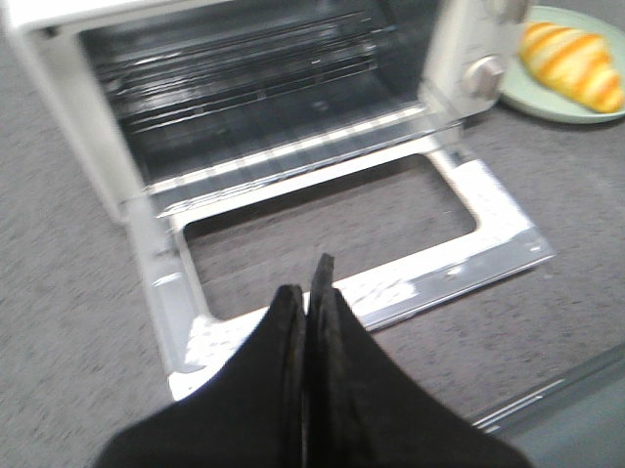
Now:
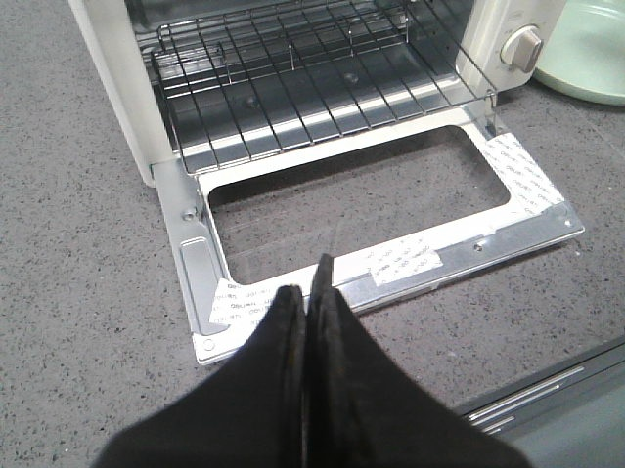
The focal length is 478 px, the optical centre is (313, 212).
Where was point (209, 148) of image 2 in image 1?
[181, 183]
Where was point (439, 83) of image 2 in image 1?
[406, 111]
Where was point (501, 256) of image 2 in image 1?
[473, 284]
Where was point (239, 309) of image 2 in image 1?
[215, 347]
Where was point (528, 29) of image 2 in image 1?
[489, 59]
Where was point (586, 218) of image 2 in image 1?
[554, 240]
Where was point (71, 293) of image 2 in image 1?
[43, 336]
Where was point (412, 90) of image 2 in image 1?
[379, 119]
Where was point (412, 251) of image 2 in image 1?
[386, 282]
